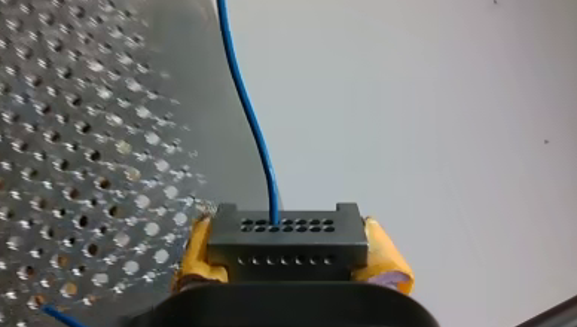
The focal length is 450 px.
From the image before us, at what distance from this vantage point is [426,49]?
1.300ft

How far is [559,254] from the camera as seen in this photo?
1.356ft

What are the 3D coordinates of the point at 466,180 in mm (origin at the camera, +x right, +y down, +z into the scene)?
(156, 15, 396)

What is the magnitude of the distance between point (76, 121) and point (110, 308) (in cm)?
12.6

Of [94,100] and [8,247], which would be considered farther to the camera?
[94,100]

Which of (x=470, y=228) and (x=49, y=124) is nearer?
(x=49, y=124)

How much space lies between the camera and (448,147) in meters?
0.395

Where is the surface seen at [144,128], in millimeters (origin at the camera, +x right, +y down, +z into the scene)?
(-100, -24, 310)

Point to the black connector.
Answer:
(287, 232)

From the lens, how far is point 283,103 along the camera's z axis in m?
0.359

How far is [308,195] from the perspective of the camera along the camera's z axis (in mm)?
357

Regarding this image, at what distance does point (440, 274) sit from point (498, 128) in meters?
0.142

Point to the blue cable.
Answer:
(250, 118)

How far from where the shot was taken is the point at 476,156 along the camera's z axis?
1.315ft

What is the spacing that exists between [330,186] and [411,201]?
0.241 ft

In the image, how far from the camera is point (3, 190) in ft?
0.930

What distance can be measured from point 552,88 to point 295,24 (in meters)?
0.254

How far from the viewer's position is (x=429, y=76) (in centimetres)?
39.5

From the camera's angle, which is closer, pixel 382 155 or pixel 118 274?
pixel 118 274
